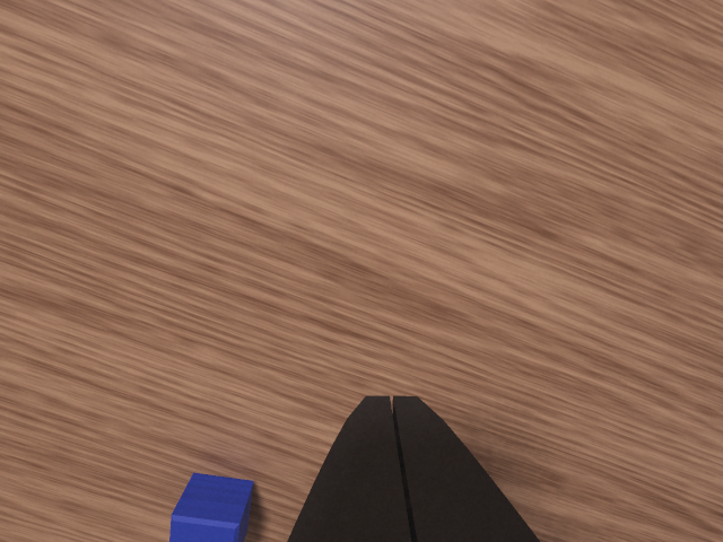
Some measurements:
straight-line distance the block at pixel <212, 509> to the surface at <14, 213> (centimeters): 14.1
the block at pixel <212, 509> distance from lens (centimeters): 18.3
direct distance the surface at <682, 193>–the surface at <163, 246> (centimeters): 20.3
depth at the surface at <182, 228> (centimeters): 17.5
